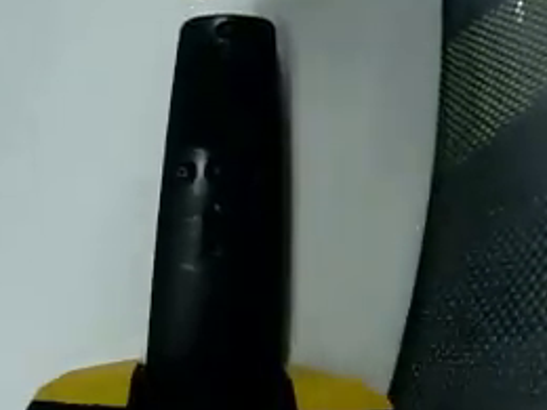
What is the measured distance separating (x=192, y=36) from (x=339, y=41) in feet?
0.226

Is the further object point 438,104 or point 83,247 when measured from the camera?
point 438,104

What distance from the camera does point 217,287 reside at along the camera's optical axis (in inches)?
4.47

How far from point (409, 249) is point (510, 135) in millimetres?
59

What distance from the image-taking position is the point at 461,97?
17.2cm

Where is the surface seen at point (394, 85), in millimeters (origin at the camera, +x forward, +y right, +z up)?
(171, 50, 47)

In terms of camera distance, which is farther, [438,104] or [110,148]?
[438,104]

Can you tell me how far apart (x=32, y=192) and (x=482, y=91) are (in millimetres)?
179

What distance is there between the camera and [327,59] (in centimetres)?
17.2

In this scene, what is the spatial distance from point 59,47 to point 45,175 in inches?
2.35

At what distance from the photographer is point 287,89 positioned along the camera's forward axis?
165mm

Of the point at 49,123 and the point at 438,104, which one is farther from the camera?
the point at 438,104

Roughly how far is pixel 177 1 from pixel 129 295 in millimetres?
125

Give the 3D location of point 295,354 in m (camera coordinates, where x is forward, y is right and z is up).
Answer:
(0.134, 0.008, -0.047)

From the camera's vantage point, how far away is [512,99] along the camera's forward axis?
0.154m

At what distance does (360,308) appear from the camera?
0.141 metres

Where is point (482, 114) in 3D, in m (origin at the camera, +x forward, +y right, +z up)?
(0.163, 0.086, 0.033)

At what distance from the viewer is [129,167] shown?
14.8 cm

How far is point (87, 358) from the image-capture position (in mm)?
126

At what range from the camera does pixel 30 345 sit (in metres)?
0.124

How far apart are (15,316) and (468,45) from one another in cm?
20.9
